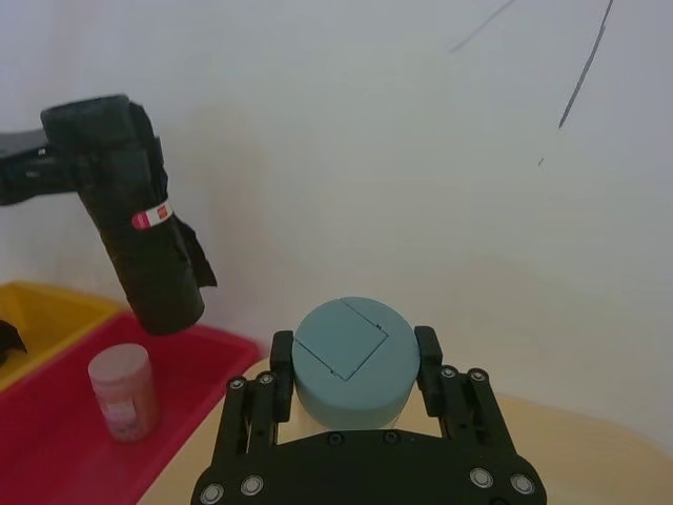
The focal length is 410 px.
- Give me the range from the camera to pixel 510,216. A rough figure will do. Don't use digits.
- two hundred ninety-eight millimetres
- If I'm looking through this camera, how far away is pixel 27,274? A rough figure will do. Don't use digits.
- five hundred thirty-two millimetres
- From where this photo was taken, how far away is pixel 547,338? A rough figure will do. Don't use digits.
- three hundred twenty millimetres
- Pixel 63,106 vs pixel 209,107: is the first one nearer the camera?
- yes
- What's the depth of pixel 602,380 in this frame? A rough figure will do. Don't use digits.
- three hundred fourteen millimetres
- What's the distance from my viewpoint to pixel 635,236? A rough figure will do. Don't use digits.
- two hundred seventy-four millimetres
- Compute the norm of the vector from pixel 547,338 to pixel 27,274. A rough figure will do. Don't use digits.
- six hundred six millimetres
